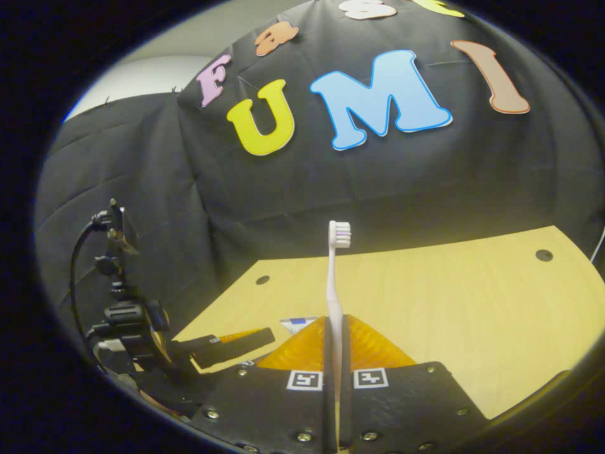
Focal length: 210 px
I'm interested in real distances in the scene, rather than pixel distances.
### Now find how far the point at (223, 306) is from the point at (330, 339). Use a full sentence.
The estimated distance from the point at (223, 306) to the point at (330, 339) is 52.6 cm.

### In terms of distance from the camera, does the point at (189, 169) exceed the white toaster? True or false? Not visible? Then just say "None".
None

### Pick the nearer of the point at (452, 246) and the point at (194, 145). Use a full sentence.
In this photo, of the point at (452, 246) and the point at (194, 145), the one closer to the camera is the point at (452, 246).

